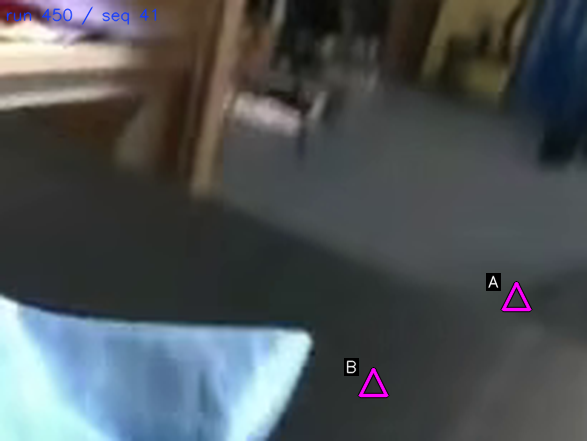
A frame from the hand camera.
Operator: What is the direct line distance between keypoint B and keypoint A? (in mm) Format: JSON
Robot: {"result_mm": 2816}
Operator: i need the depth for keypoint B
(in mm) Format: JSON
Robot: {"result_mm": 421}
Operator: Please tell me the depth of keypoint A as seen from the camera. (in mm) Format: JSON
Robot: {"result_mm": 3149}
